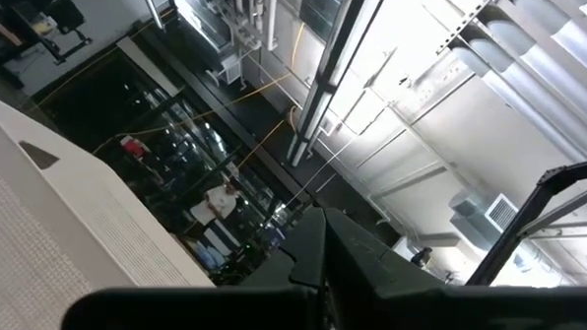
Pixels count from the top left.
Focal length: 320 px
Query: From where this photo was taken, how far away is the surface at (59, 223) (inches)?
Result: 10.4 in
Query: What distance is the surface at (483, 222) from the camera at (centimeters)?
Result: 222.5 cm
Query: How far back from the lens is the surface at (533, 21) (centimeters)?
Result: 152.7 cm
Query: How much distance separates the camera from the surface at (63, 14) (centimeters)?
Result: 365.4 cm
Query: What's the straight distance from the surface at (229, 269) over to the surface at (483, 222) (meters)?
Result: 1.799 m
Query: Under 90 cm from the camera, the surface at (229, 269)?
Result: No
